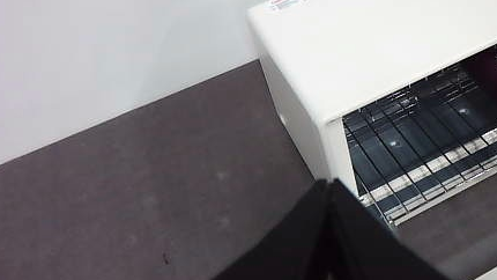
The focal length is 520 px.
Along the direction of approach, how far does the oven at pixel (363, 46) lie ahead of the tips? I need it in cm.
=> Around 39.0 cm to go.
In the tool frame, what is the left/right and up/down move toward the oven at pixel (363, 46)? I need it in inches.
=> It's 1.3 in right and 2.7 in down.
